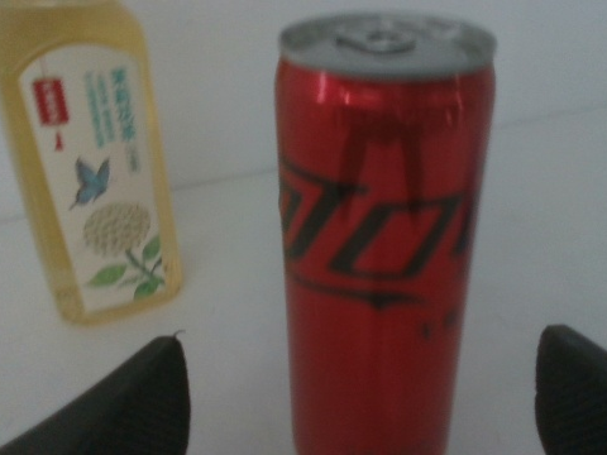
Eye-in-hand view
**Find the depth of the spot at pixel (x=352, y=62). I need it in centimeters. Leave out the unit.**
15

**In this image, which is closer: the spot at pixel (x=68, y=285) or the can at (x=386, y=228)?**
can at (x=386, y=228)

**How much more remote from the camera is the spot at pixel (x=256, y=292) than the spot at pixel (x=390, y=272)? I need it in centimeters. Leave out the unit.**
16

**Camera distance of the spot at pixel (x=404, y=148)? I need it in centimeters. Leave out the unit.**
14

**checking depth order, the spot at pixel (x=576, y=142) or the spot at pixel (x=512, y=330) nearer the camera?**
spot at pixel (x=512, y=330)

